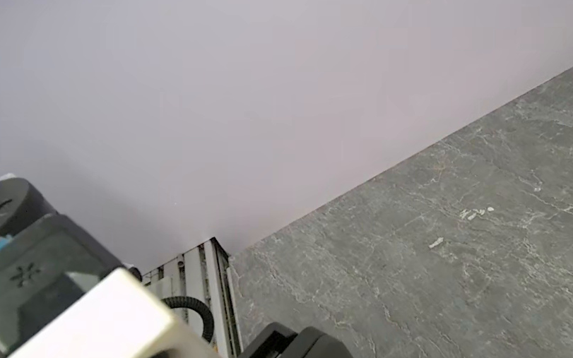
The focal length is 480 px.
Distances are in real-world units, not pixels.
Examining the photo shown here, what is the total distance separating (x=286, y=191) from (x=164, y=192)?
0.493ft

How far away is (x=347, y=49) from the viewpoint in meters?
0.604

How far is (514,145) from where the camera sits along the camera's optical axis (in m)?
0.543

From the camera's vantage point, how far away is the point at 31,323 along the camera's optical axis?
0.115 meters

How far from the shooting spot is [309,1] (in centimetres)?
57.6

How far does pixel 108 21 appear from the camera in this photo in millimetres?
557

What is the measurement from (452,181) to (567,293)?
21.0cm

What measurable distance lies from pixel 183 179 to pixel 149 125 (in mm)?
70

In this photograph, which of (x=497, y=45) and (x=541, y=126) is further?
(x=497, y=45)

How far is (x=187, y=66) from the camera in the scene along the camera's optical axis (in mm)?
584

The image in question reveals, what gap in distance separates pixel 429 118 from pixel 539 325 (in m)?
0.361

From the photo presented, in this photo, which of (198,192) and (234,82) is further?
(198,192)

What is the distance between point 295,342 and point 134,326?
80mm

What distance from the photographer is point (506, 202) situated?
47.7 centimetres

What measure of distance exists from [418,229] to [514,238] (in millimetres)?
108

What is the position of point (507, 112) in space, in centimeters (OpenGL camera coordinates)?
(29.3, 8.3, -60.0)

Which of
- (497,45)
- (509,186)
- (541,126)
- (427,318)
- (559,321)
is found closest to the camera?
(559,321)

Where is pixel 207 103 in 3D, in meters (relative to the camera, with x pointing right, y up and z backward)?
(-0.083, 0.077, -0.604)

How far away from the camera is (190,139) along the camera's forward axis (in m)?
0.618

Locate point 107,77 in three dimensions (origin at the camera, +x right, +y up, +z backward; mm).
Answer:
(-177, 94, -576)

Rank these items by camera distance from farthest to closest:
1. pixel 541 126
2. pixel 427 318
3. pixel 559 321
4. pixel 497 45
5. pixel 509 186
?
pixel 497 45 → pixel 541 126 → pixel 509 186 → pixel 427 318 → pixel 559 321

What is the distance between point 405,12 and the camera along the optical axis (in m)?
0.598

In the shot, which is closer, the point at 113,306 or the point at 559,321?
the point at 113,306
